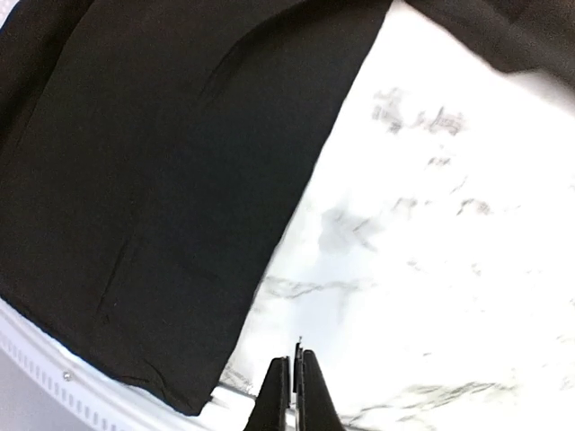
1. What's the z-distance of the point at <57, 321> from the camera (millimeters)?
213
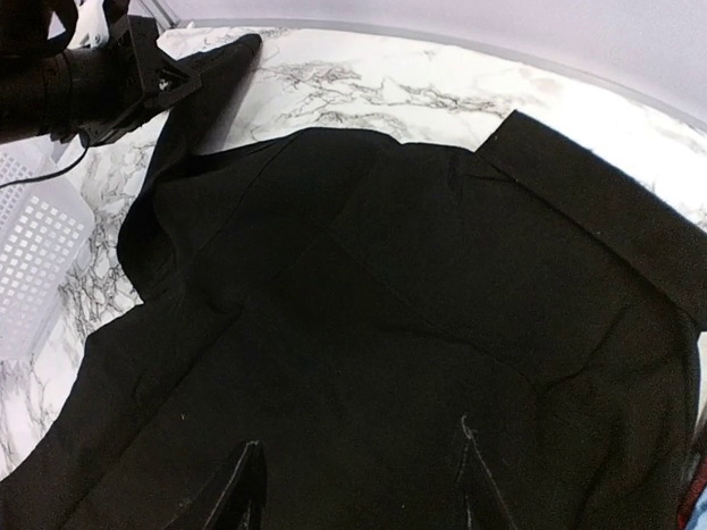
2. What's the z-distance of the point at <268, 304> from the camera (millimeters)?
252
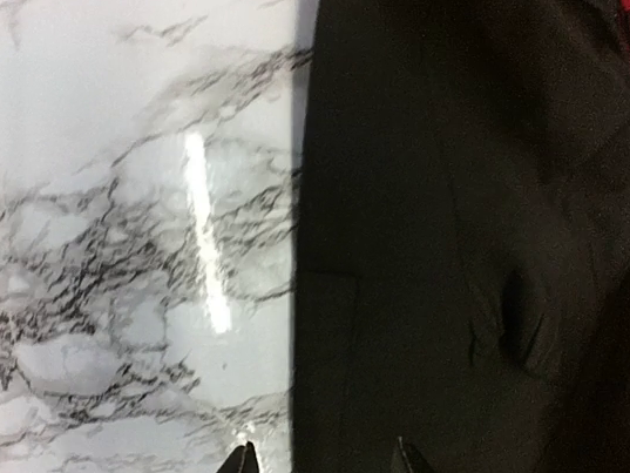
3. What's the z-distance of the point at <225, 135> from the camera (millimeters)?
141
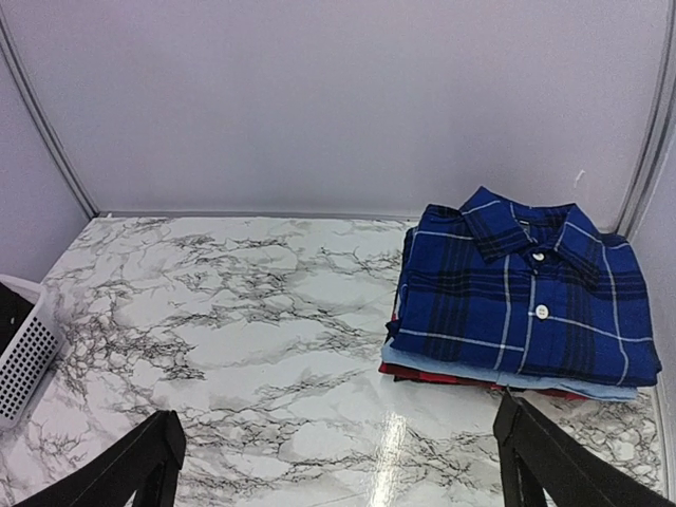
4. What's the z-distance of the point at <112, 292> from the camera (millimeters)?
579
